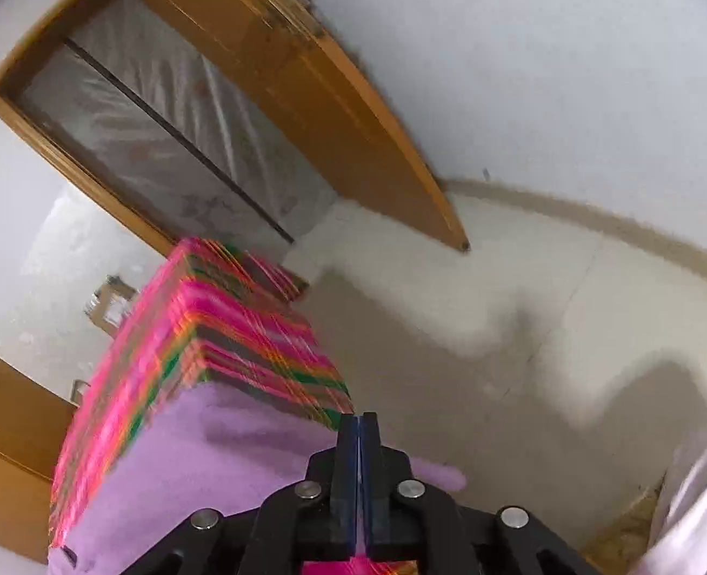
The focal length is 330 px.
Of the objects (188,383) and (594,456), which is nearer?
(188,383)

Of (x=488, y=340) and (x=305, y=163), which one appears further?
(x=305, y=163)

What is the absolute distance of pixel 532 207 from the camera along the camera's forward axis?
1018 mm

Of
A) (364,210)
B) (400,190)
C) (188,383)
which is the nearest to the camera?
(188,383)

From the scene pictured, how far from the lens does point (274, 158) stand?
1.699 metres

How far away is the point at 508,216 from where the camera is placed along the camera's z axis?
1.079 m

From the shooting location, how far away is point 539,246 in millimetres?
925

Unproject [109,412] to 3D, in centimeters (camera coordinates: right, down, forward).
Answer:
(-34.1, 15.9, 34.4)

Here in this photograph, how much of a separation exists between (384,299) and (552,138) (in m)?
0.800

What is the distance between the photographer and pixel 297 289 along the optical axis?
0.817 m

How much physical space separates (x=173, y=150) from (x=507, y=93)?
4.877ft

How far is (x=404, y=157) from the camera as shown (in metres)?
0.881

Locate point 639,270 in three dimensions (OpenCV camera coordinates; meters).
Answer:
(0.783, -0.084, 0.662)

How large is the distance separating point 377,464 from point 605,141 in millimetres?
883

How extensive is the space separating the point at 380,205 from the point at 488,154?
1.886 ft

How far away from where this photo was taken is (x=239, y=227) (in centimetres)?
173.0

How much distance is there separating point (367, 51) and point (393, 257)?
834mm

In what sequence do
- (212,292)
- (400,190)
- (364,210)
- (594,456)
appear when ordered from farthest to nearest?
(364,210)
(400,190)
(594,456)
(212,292)

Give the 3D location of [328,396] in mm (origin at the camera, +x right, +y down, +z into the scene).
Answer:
(-30, 127, 373)

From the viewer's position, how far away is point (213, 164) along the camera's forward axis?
5.062 ft

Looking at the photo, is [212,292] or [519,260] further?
[519,260]

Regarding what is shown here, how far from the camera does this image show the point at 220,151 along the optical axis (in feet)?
5.045

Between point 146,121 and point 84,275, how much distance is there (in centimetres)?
80.3
